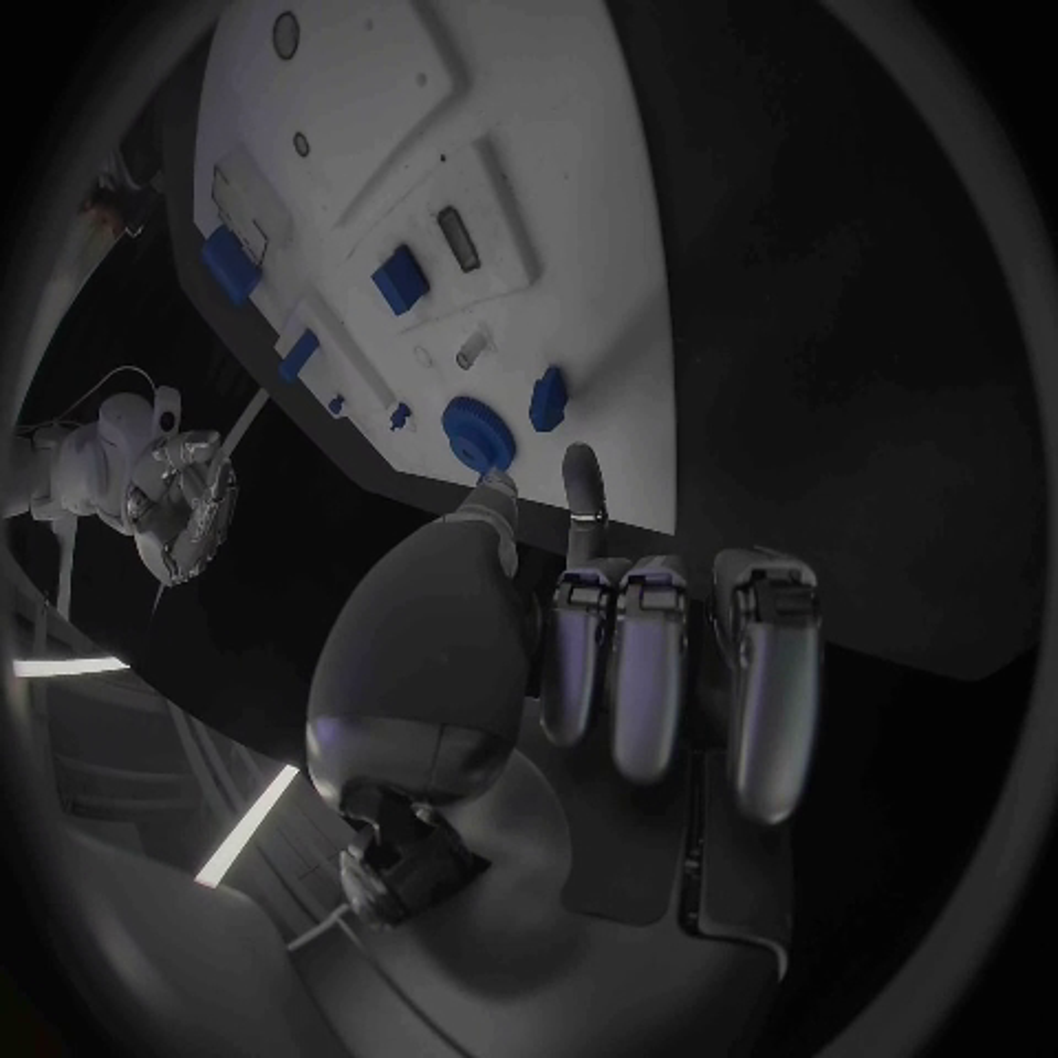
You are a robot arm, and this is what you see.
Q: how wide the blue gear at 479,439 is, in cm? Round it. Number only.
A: 6
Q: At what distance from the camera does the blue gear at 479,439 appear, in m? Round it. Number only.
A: 0.21
